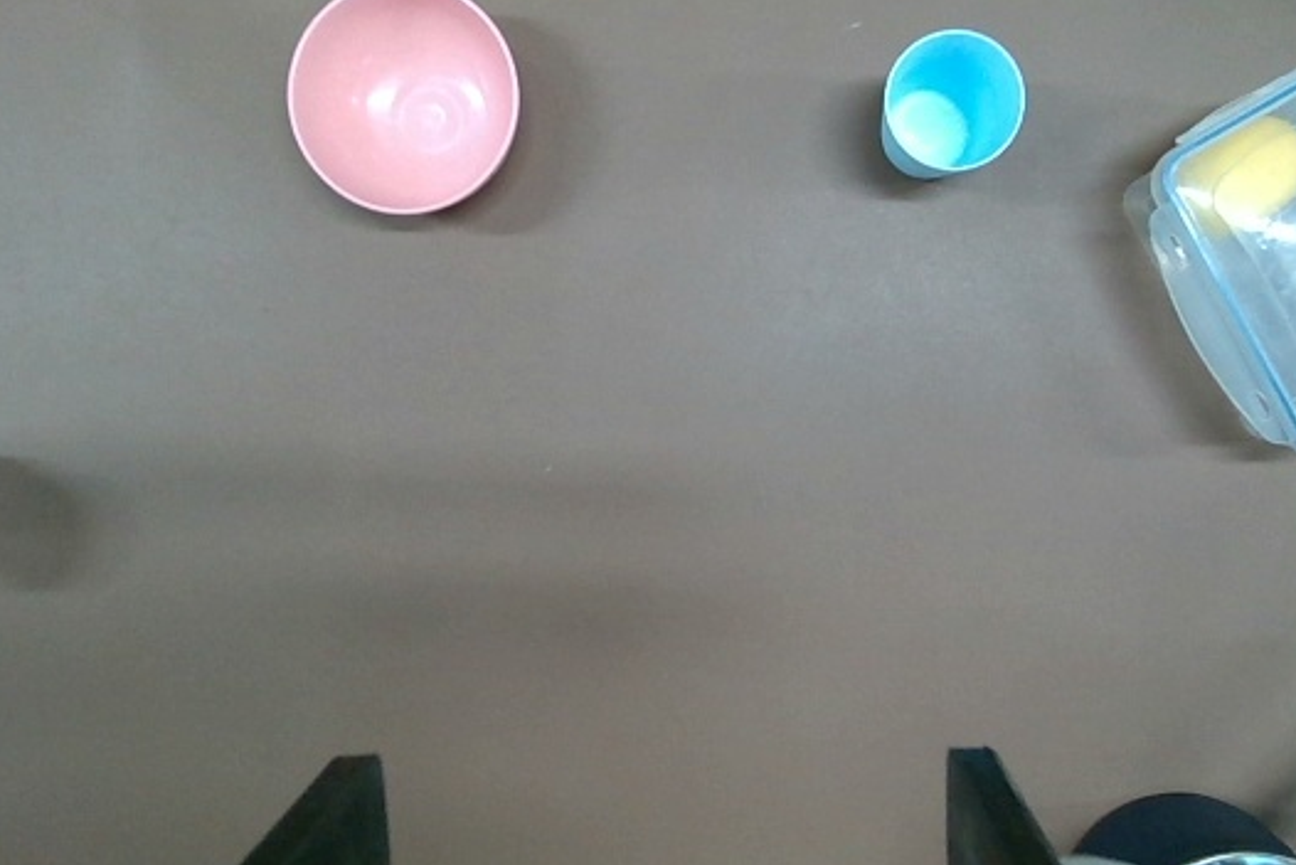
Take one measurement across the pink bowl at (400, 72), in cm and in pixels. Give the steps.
Physical span ~ 13.1 cm
Edges: (289, 96), (518, 96)
Span in pixels = 518 - 289 = 229 px
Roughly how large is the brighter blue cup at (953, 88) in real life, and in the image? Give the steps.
Physical span ~ 8.8 cm
Edges: (953, 30), (953, 173)
Span in pixels = 173 - 30 = 143 px
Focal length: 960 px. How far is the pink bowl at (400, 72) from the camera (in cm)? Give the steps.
Depth = focal length * physical span / span in pixels = 960 * 13.1 / 229 = 54.9 cm
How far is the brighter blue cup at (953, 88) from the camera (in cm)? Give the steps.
Depth = focal length * physical span / span in pixels = 960 * 8.8 / 143 = 59.1 cm
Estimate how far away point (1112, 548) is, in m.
0.612
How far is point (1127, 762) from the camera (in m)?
0.623
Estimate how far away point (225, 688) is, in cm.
62.3
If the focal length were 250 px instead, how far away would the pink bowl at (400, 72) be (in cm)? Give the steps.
Depth = focal length * physical span / span in pixels = 250 * 13.1 / 229 = 14.3 cm
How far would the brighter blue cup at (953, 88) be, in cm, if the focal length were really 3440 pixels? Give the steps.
Depth = focal length * physical span / span in pixels = 3440 * 8.8 / 143 = 211.7 cm
